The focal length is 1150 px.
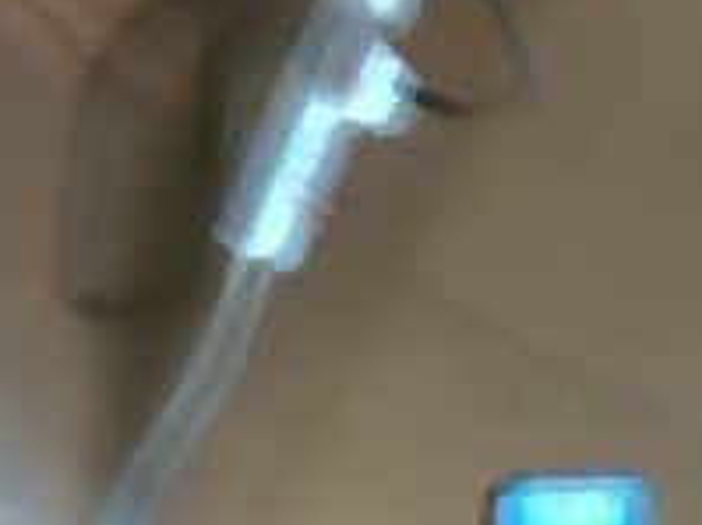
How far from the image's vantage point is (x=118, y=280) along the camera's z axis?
635 mm

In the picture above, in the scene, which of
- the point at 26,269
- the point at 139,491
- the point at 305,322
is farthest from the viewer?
the point at 305,322

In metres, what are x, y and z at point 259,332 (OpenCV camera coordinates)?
(-0.068, 0.054, 0.858)

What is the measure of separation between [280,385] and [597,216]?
0.34 meters

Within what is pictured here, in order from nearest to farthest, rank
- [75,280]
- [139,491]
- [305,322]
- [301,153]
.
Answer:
[75,280] → [301,153] → [139,491] → [305,322]

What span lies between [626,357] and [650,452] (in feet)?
0.29

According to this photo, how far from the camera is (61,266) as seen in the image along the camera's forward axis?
0.57 metres

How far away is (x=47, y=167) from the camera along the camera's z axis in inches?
20.72

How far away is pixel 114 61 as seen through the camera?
542 millimetres

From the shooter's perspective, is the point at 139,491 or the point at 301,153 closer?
the point at 301,153

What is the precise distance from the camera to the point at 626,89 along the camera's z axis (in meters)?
1.06

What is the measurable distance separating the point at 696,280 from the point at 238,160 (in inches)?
19.70

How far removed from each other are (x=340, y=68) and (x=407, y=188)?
13.94 inches

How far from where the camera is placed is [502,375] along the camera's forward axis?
1.07 metres

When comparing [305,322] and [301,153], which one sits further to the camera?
[305,322]

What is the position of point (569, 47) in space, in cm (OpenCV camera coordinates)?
(20.3, -19.8, 107.8)

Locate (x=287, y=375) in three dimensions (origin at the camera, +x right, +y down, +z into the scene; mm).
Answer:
(-53, 96, 961)

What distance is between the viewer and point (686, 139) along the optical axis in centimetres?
103.7

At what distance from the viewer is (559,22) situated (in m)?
1.08

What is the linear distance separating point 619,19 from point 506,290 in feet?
0.88

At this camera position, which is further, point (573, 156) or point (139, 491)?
point (573, 156)

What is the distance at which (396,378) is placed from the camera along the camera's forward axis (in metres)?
1.10

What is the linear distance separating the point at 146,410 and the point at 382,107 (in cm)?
24.6
